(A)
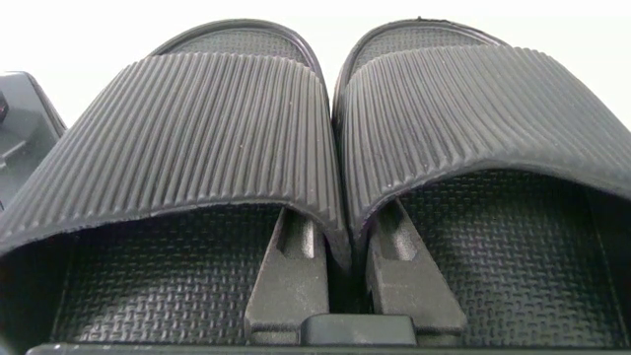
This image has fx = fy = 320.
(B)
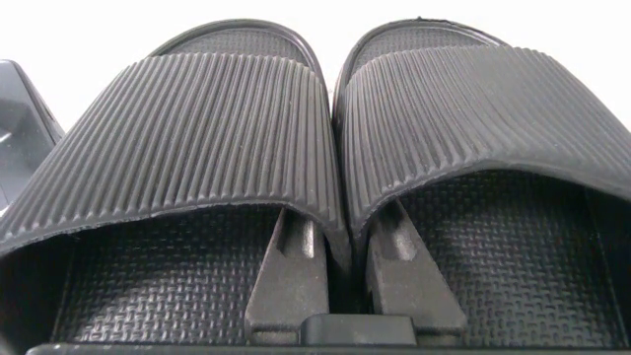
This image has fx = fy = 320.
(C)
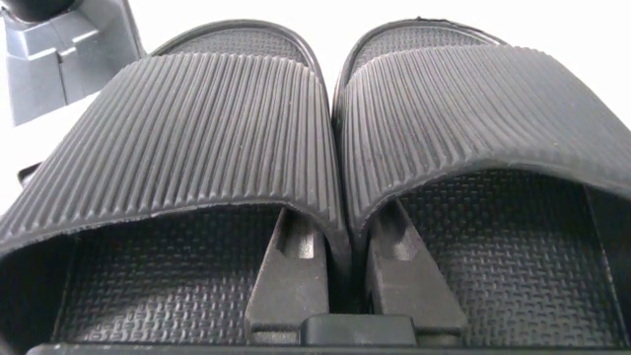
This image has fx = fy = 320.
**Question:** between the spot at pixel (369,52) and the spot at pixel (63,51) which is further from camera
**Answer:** The spot at pixel (63,51) is further.

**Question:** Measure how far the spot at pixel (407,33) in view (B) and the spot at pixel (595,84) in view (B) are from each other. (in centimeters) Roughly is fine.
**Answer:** Close to 30 cm.

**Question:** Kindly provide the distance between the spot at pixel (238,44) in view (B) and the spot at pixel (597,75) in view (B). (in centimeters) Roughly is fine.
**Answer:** roughly 38 cm

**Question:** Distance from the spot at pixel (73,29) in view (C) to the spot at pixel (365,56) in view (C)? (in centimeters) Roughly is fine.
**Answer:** That's roughly 35 cm.

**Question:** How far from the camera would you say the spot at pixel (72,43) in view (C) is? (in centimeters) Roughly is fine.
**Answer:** It's 33 cm away.

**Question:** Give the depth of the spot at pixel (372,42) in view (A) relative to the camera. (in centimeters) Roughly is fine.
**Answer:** That's 14 cm.

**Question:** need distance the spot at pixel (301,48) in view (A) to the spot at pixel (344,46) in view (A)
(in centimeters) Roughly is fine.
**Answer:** Roughly 32 cm in a straight line.

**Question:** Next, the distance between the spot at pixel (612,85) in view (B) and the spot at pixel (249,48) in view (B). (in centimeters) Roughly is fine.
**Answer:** About 38 cm, straight-line.

